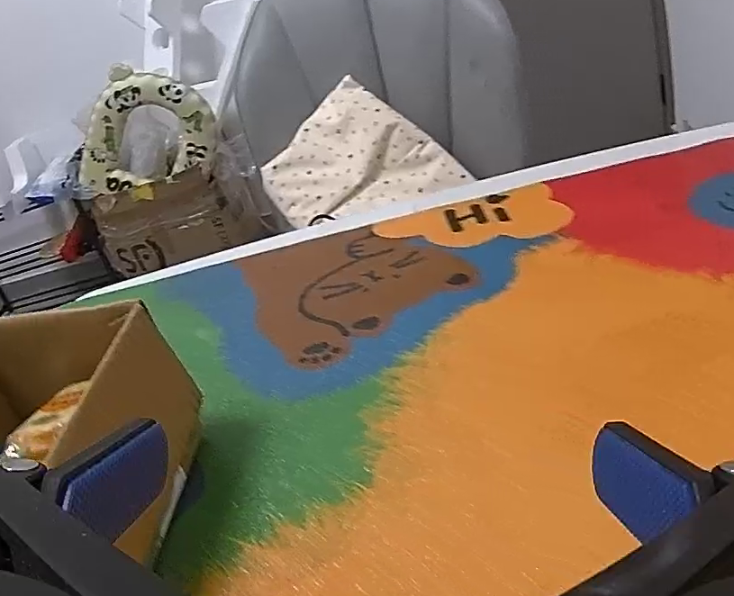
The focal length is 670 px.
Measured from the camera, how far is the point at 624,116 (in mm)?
2014

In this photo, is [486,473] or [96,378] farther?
[486,473]

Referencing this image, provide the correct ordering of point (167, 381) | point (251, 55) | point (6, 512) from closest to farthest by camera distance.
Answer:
point (6, 512)
point (167, 381)
point (251, 55)

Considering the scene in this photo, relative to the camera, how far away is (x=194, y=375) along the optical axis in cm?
47.2

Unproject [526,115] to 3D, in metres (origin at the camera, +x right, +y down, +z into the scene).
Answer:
(0.248, -0.282, 1.001)

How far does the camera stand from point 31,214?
7.094 feet

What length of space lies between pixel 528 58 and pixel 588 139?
13.72 inches

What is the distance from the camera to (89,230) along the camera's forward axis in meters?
2.029

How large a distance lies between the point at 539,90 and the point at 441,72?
103.4 cm

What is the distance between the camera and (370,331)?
460mm

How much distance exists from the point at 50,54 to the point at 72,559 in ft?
7.179

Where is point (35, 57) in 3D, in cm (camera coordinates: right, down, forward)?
(-106.2, -75.6, 186.7)

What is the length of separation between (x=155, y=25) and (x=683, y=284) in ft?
5.558

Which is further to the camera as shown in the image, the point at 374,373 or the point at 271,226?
the point at 271,226

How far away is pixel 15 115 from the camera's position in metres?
1.965

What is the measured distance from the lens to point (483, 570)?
0.939 ft

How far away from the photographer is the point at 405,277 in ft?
1.655
